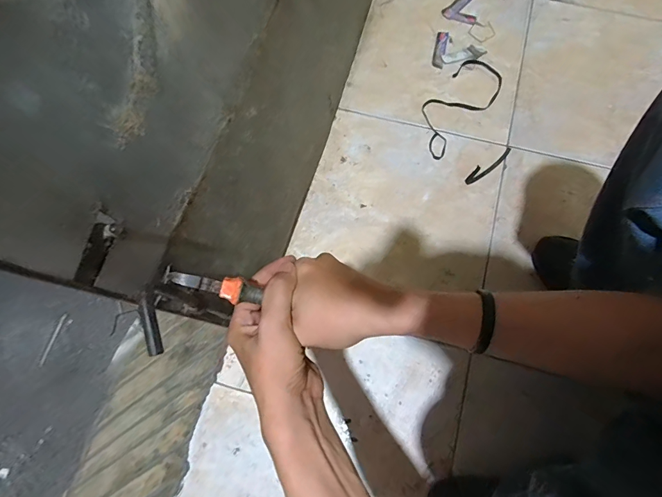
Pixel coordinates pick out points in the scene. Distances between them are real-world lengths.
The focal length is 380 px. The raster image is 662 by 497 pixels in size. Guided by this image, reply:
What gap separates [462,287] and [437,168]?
23.2 cm

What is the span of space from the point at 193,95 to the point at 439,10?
75.3 centimetres

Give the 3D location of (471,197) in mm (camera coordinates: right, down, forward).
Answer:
(266, -96, 687)

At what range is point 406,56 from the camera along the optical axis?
30.88 inches

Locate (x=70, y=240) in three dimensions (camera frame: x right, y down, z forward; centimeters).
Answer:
(-14.5, -0.4, 22.5)

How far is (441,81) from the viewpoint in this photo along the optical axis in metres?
0.76

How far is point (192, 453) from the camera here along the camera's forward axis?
596 millimetres

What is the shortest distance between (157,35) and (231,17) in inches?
3.98

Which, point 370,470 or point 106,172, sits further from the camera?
point 370,470

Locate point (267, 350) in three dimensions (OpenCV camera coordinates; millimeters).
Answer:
(-49, 82, 307)

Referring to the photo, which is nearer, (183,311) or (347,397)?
(183,311)

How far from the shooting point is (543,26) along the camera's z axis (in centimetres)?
79.0

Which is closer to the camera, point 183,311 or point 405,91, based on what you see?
point 183,311

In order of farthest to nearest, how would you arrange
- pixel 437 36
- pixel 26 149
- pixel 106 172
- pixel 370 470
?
pixel 437 36 > pixel 370 470 > pixel 106 172 > pixel 26 149

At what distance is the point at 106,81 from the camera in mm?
218

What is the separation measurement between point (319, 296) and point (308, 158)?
0.37m

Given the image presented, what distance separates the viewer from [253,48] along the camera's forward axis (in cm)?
36.3

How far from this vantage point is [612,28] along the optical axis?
2.518 feet

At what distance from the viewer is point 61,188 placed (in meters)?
0.21

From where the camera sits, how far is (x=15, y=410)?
2.390ft

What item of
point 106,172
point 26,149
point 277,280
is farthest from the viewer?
point 277,280

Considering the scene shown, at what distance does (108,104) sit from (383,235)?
50.5cm

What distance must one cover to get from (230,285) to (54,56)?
0.616 feet
